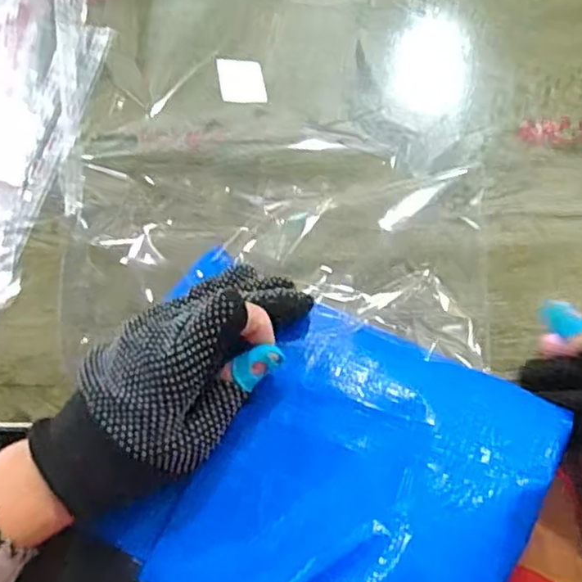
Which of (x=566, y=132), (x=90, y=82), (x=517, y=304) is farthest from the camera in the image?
(x=90, y=82)

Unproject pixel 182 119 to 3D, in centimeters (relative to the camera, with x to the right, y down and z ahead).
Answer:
(-8.4, -13.8, 51.8)

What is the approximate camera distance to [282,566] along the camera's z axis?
0.320 meters

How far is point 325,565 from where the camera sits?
316 mm

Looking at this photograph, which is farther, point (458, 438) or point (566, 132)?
point (566, 132)

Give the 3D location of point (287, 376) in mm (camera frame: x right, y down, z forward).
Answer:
(0, 45, 362)

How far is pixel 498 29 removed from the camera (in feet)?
1.634

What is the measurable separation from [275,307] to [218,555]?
12.5 cm

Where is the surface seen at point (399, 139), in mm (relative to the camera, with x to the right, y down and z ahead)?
(83, -116, 477)

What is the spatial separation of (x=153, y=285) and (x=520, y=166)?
0.907 feet

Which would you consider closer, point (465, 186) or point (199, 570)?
point (199, 570)

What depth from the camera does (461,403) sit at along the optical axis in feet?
1.143

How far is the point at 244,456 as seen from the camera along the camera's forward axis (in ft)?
1.138

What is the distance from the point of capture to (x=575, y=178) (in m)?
0.444

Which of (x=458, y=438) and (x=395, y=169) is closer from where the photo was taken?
(x=458, y=438)

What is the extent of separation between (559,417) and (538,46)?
307 millimetres

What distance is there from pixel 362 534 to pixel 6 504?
0.532ft

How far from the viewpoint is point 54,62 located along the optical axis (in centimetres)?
54.9

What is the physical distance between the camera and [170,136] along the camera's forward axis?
1.673ft

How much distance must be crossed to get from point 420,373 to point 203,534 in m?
0.139

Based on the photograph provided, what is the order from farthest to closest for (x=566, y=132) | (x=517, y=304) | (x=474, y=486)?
(x=566, y=132)
(x=517, y=304)
(x=474, y=486)

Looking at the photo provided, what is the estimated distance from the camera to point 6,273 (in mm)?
490

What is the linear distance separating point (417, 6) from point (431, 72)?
2.78 inches
